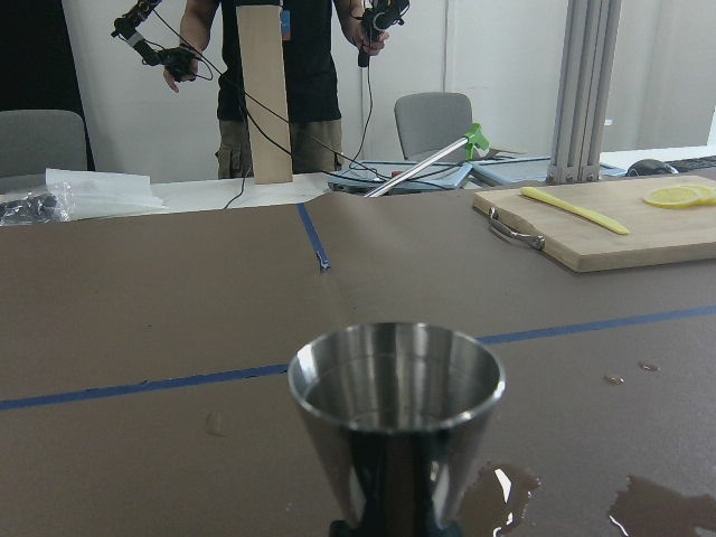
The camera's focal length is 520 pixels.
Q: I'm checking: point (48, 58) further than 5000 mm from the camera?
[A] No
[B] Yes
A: A
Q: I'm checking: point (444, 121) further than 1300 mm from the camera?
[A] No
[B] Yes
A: B
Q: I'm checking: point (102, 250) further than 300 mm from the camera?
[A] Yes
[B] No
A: A
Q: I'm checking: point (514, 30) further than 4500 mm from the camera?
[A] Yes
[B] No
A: B
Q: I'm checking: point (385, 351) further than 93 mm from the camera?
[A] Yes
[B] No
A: A
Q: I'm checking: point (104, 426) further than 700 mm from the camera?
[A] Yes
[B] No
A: B
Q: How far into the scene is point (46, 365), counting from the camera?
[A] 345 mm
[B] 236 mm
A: A
